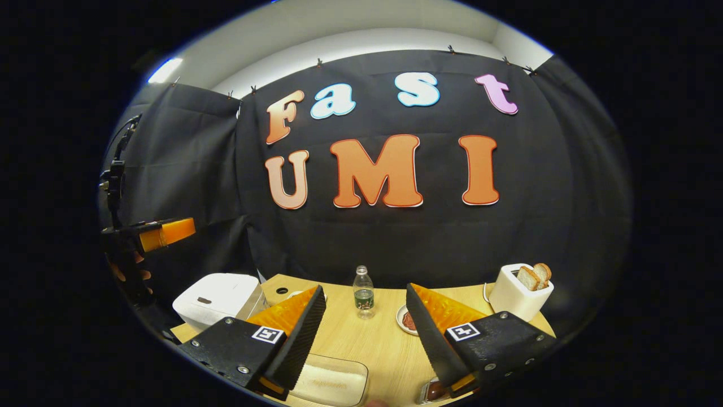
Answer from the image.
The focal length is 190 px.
**Question:** the depth at the spot at 297,86, in inches?
**Answer:** approx. 28.9 inches

**Question:** The spot at 479,108 nearer to the lens than the spot at 223,262?
**Answer:** yes

**Question:** Please compute the straight-line distance between the spot at 223,262 and the spot at 479,108. (in inches)
**Answer:** approx. 64.5 inches

**Question:** If I drew a straight line from the spot at 327,168 to the spot at 235,311, how long would it be, in inches?
**Answer:** approx. 26.5 inches

**Question:** distance from camera to the spot at 470,151, in inches?
**Answer:** approx. 22.4 inches

**Question:** If I'm looking through this camera, how far away is the spot at 327,168, in inches?
**Answer:** approx. 29.3 inches

**Question:** Give me the direct distance from the spot at 297,86 to the spot at 470,151. (in inches)
**Answer:** approx. 36.9 inches

**Question:** Tell me how far into the scene the spot at 235,311 sits, measured from the camera. (in inches)
**Answer:** approx. 10.5 inches

